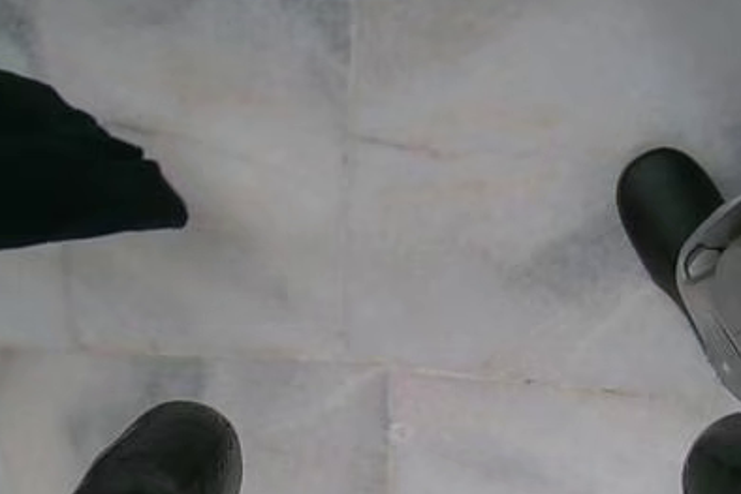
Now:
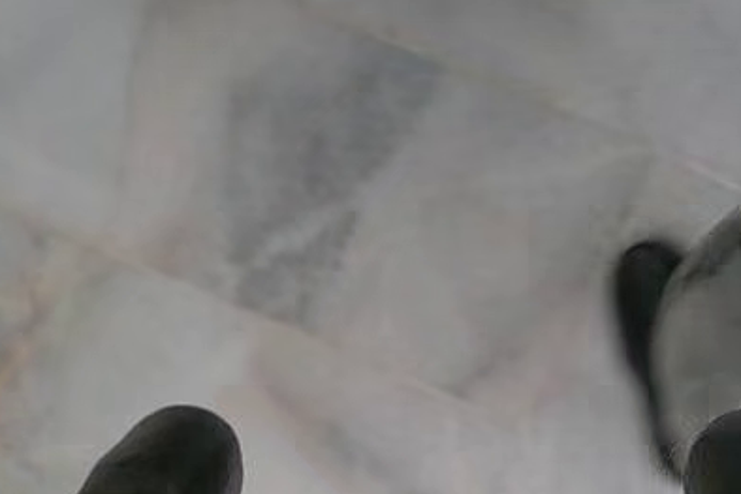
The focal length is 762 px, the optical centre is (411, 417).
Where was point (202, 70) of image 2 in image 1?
[39, 417]
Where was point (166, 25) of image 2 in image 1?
[1, 394]
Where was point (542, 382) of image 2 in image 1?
out of view
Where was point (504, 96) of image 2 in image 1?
[257, 365]
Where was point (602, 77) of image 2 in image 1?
[321, 328]
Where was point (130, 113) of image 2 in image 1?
[5, 463]
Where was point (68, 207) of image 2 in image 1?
out of view
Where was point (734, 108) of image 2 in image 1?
[430, 316]
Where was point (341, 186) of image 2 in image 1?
hidden
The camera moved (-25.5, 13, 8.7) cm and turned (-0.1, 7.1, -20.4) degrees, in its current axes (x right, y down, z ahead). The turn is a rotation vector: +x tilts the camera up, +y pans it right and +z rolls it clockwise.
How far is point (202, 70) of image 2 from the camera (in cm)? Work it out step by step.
Same point in image 1: (39, 417)
Lens distortion: small
With the camera's turn undone = (39, 417) rotated by (0.1, -7.1, 20.4) degrees = (-58, 259)
Shift in x = -58 − 202 = -260 px
Pixels from centre = -58 − 411 = -469 px
Depth = (focal length × move right − pixels from centre × move ahead) ÷ shift = (762 × (-25.5) − (-469) × 8.7) ÷ (-260) = (-19431 − (-4080.3)) ÷ (-260) = -15350.7 ÷ (-260) = 59.0 cm
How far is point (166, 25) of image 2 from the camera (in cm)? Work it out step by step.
Same point in image 1: (1, 394)
Lens distortion: small
With the camera's turn undone = (1, 394) rotated by (0.1, -7.1, 20.4) degrees = (-90, 221)
Shift in x = -90 − 166 = -256 px
Pixels from centre = -90 − 411 = -501 px
Depth = (focal length × move right − pixels from centre × move ahead) ÷ shift = (762 × (-25.5) − (-501) × 8.7) ÷ (-256) = (-19431 − (-4358.7)) ÷ (-256) = -15072.3 ÷ (-256) = 58.9 cm
